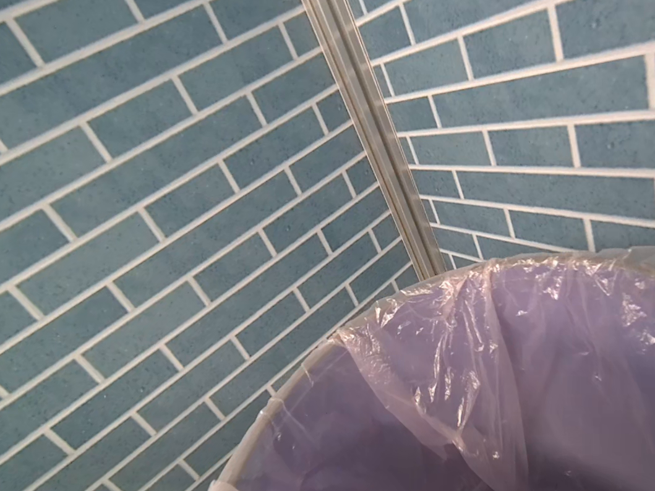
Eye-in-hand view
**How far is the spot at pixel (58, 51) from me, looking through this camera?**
39.6cm.

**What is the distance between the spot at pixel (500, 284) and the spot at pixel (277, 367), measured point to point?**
Estimated: 35.8cm.

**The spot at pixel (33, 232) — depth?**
Depth: 40.3cm.

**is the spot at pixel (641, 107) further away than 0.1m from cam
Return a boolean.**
True

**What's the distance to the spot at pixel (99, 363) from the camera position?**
Depth: 44.1cm.

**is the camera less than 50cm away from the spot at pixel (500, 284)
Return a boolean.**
True

